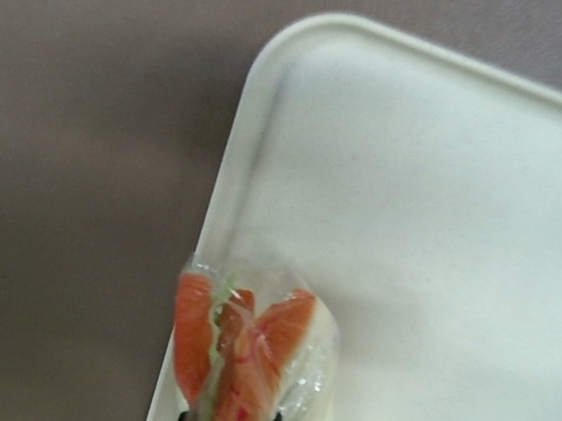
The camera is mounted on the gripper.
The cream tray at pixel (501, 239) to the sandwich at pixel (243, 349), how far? approx. 0.117 m
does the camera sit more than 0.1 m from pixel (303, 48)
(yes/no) yes
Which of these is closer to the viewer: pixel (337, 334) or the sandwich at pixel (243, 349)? the sandwich at pixel (243, 349)
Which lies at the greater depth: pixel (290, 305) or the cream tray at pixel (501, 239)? the cream tray at pixel (501, 239)
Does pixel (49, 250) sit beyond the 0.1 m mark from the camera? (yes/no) yes
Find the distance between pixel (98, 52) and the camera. approx. 0.219 m
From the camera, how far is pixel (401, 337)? approx. 0.223 m
